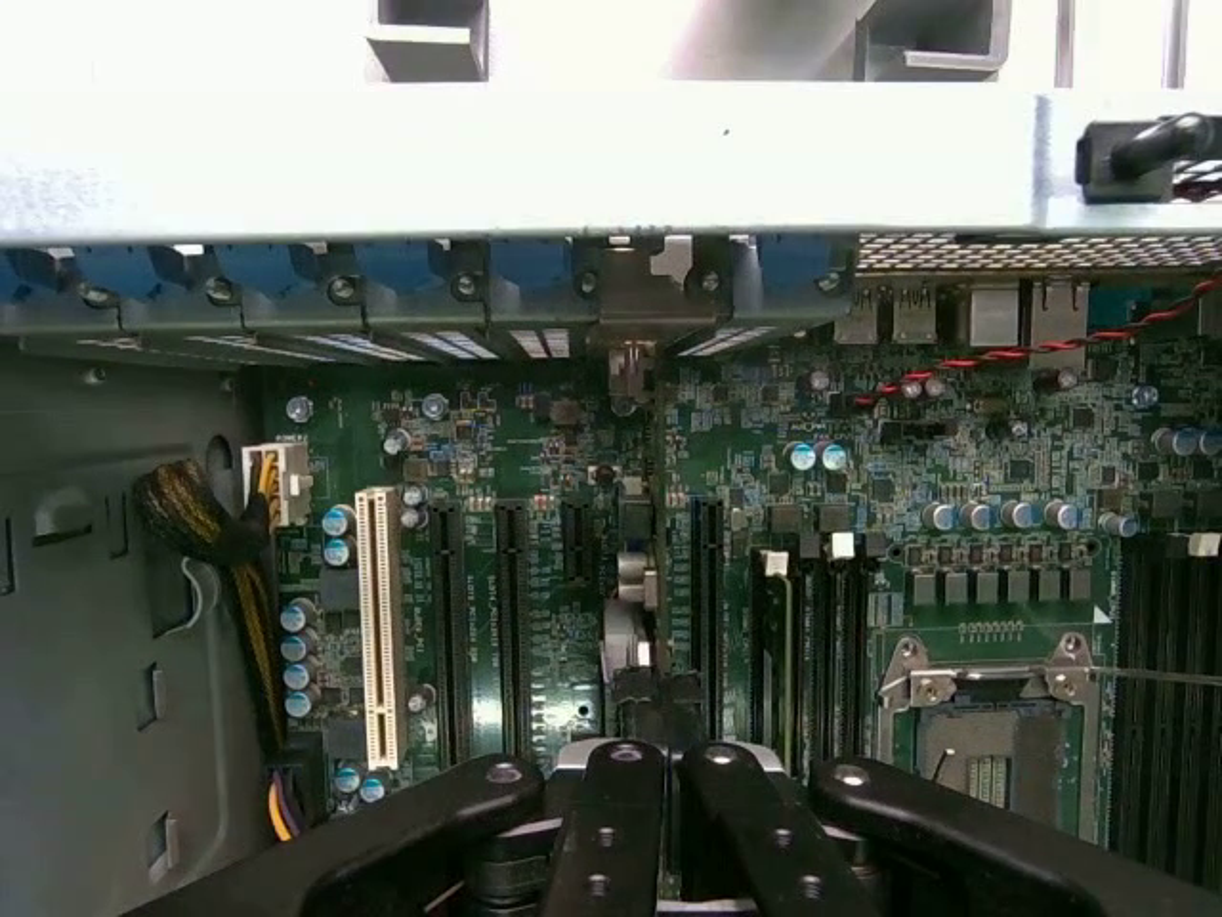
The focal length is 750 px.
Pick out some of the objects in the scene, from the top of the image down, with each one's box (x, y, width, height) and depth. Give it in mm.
- green motherboard: [262, 334, 960, 508], 240 mm
- white power connector: [242, 441, 71, 86], 212 mm
- white PCI slot: [355, 487, 52, 283], 217 mm
- black expansion slot: [691, 497, 33, 240], 228 mm
- black memory slot: [495, 499, 36, 259], 230 mm
- black memory slot: [561, 501, 37, 84], 229 mm
- black memory slot: [430, 502, 42, 264], 228 mm
- blue capacitor: [321, 504, 34, 35], 225 mm
- black expansion slot: [1111, 535, 111, 355], 248 mm
- blue capacitor: [323, 537, 30, 30], 225 mm
- black memory slot: [1172, 558, 37, 323], 248 mm
- black memory slot: [808, 560, 30, 202], 241 mm
- black memory slot: [836, 560, 35, 195], 236 mm
- blue capacitor: [279, 598, 38, 36], 226 mm
- blue capacitor: [284, 688, 35, 30], 227 mm
- blue capacitor: [332, 766, 29, 29], 231 mm
- blue capacitor: [359, 776, 27, 26], 232 mm

